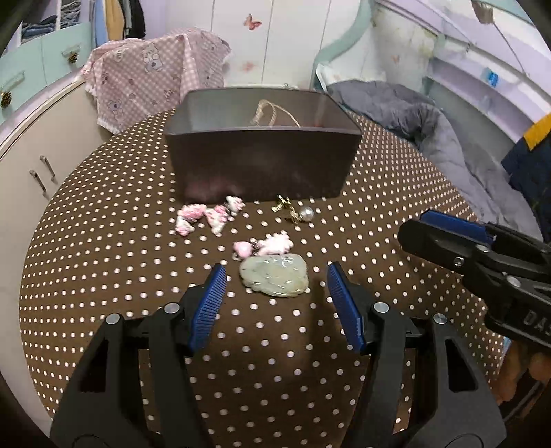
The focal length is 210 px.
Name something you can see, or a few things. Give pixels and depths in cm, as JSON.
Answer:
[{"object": "gold pearl earring", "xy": [294, 215], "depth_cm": 16.2}, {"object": "brown dotted round table", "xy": [103, 261], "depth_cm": 12.1}, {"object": "pale green jade pendant", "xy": [275, 275], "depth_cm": 12.8}, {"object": "grey metal box", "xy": [261, 165], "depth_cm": 15.0}]

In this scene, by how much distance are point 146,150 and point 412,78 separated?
2147mm

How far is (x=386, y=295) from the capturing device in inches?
5.14

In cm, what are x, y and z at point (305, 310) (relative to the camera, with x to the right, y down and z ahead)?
(1.8, 6.1, 12.2)

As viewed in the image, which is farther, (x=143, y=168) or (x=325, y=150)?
(x=143, y=168)

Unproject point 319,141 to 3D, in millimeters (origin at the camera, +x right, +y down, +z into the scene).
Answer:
(30, -50, 142)

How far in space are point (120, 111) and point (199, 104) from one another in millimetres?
860

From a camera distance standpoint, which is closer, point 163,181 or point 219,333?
point 219,333

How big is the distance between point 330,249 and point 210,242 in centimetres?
8.7

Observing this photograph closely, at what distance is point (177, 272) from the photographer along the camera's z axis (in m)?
0.128

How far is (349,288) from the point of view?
0.089 meters

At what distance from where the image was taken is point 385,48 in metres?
1.177

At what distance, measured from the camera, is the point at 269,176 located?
0.159m

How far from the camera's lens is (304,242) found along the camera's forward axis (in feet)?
0.515

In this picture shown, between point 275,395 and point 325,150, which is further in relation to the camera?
point 325,150

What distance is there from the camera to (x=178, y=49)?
0.566 m

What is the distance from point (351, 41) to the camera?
3.735ft

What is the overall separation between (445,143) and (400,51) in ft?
4.171
